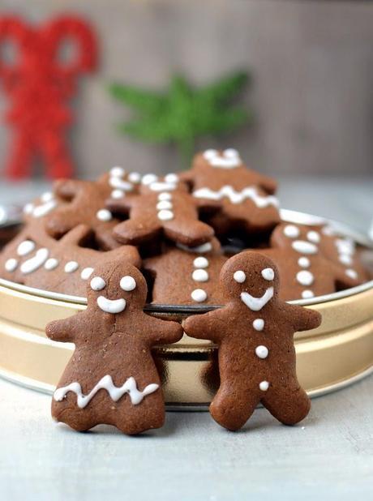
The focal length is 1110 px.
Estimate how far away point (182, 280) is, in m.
0.477
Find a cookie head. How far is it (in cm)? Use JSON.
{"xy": [117, 289], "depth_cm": 44.4}
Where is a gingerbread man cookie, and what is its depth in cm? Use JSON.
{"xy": [255, 344], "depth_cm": 44.7}
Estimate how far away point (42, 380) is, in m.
0.482
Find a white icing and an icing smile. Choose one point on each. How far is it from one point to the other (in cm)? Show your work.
White icing: at (109, 388), depth: about 43.8 cm
Icing smile: at (111, 305), depth: about 44.3 cm
Offset in the image plane: about 3.3 cm
Depth offset = 44.3 - 43.8 = 0.5 cm
Total distance = sqrt(offset in the image plane^2 + depth offset^2) = sqrt(3.3^2 + 0.5^2) = 3.3 cm
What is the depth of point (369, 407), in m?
0.482
